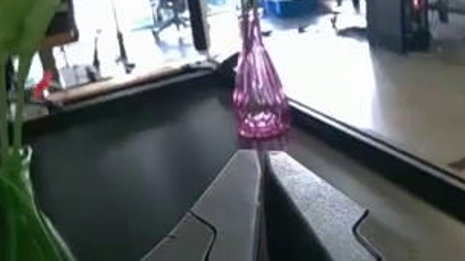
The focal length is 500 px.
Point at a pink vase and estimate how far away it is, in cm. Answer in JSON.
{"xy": [261, 104], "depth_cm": 58.3}
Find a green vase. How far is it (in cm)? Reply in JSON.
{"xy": [34, 251], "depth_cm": 31.9}
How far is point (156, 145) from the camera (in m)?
0.619
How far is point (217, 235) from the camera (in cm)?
6.8
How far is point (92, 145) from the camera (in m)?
0.652
